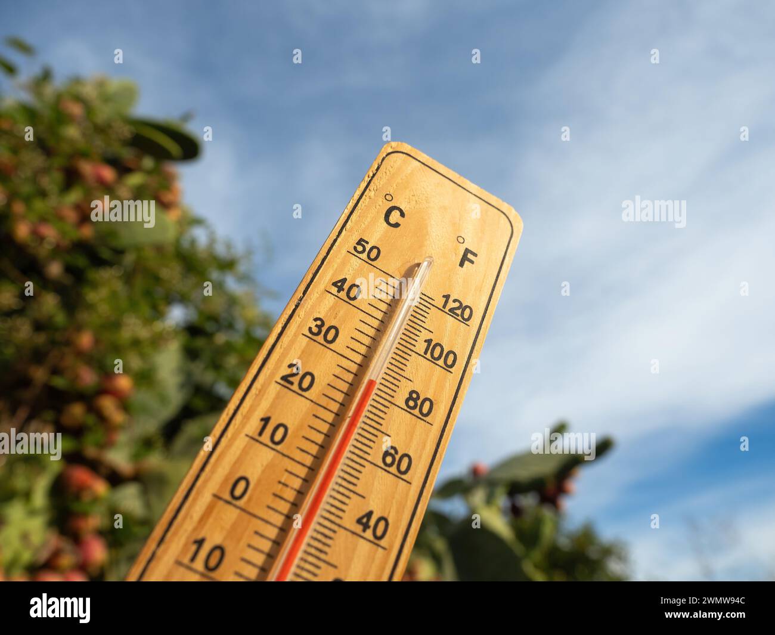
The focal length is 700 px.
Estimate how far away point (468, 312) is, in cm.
21.6
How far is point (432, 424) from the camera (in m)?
0.202
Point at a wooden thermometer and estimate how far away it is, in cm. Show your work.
Position in the image: (348, 392)
Endpoints: (239, 578), (472, 183)
Size in the image = sqrt((472 - 239)**2 + (578 - 183)**2) = 459 px
Actual size ~ 13.0 cm
Depth = focal length * actual size / size in the image = 700 * 13.0 / 459 = 19.8 cm
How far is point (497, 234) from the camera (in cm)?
22.7
